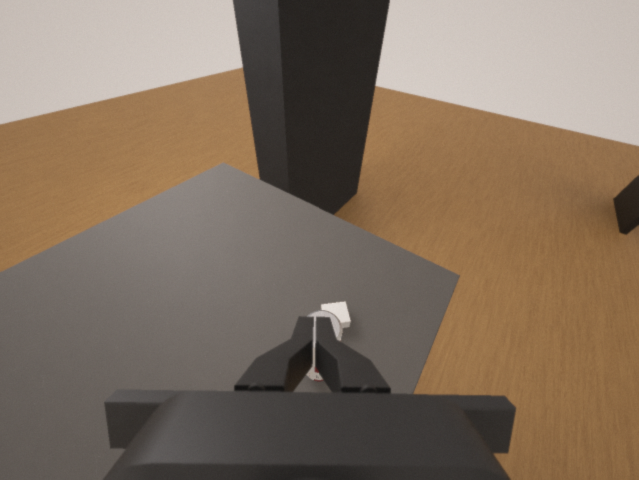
[request] I'd like the distance from the camera to the block located at (339, 312).
[reply] About 0.46 metres
[request] I'd like the distance from the camera to the spot at pixel (520, 434).
[reply] About 1.07 metres
[request] I'd like the distance from the camera to the spot at pixel (558, 364).
[reply] About 1.27 metres
[request] I'd like the distance from the camera to the spot at pixel (484, 255).
[reply] About 1.76 metres
[request] I'd like the distance from the camera to the spot at pixel (549, 212).
[reply] About 2.13 metres
[request] I'd like the distance from the camera to the spot at pixel (143, 171).
[reply] About 2.33 metres
[request] quick check: the spot at pixel (85, 380) or the spot at pixel (468, 356) closer to cam?
[reply] The spot at pixel (85, 380)
[request] So how far is the block located at (339, 312) from the spot at pixel (520, 434)?
[reply] About 1.21 metres
